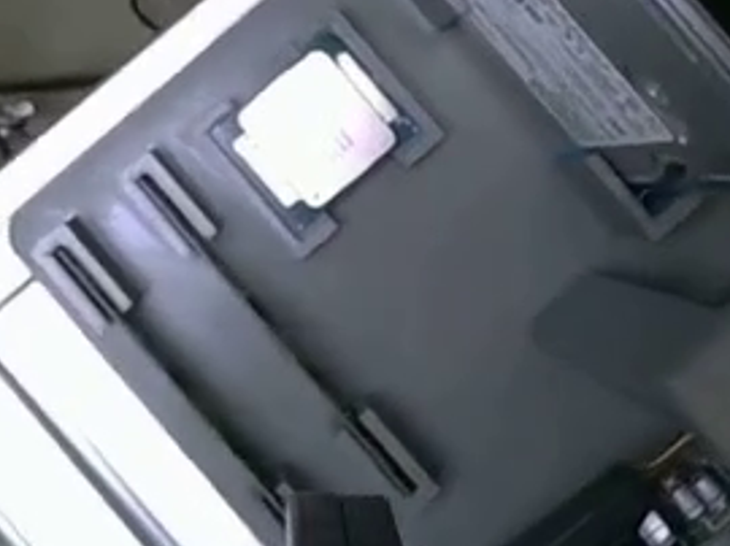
If the hard drive seen at [623, 47] were pushed straight toward the processor chip seen at [323, 125], which way would it move from the camera's view, left or right?
Options: left | right
-> left
Which one, the hard drive seen at [623, 47] or the processor chip seen at [323, 125], is not the rightmost of the two?
Options: the processor chip | the hard drive
-> the processor chip
